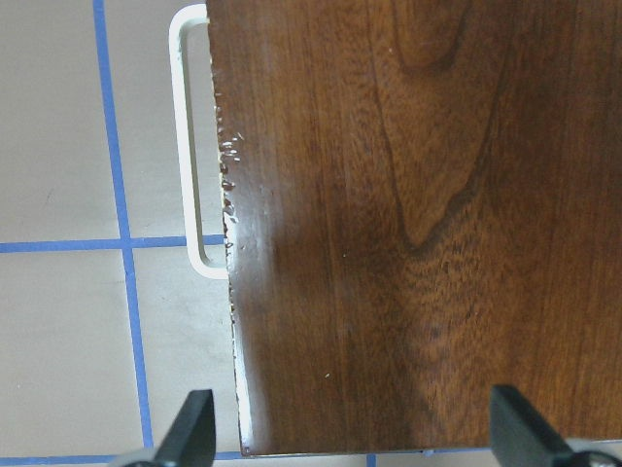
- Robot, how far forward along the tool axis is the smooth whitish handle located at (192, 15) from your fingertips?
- 12.1 cm
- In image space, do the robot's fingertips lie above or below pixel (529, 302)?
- below
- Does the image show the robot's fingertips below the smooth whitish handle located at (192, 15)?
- yes
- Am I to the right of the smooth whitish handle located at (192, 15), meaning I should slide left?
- yes
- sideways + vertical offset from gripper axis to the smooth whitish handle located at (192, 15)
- left: 8.3 cm and up: 17.3 cm
